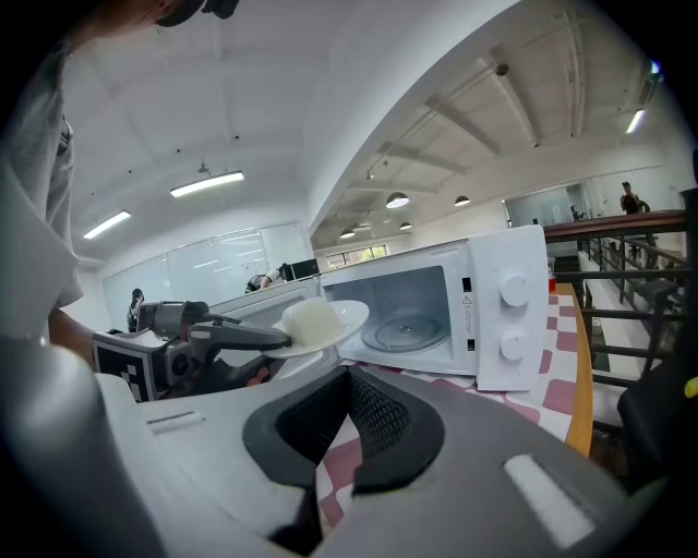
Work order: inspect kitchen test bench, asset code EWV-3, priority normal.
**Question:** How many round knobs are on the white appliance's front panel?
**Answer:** Two knobs

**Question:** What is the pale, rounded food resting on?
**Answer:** Plate

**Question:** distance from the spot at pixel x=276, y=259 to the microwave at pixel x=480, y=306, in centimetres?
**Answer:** 368 centimeters

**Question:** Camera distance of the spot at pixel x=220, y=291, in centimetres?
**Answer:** 292 centimeters

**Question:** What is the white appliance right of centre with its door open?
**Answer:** It is a microwave oven.

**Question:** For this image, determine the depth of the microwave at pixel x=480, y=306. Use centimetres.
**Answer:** 19 centimeters

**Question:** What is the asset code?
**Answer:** EWV-3

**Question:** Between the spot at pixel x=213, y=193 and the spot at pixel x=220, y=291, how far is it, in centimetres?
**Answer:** 210 centimeters

